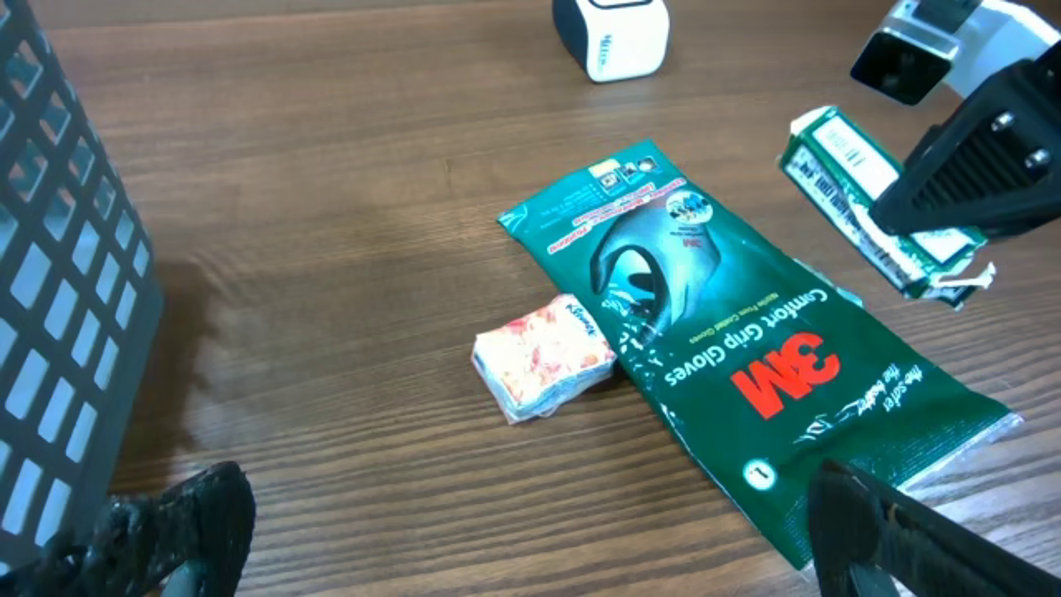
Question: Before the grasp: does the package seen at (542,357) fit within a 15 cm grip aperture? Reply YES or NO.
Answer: YES

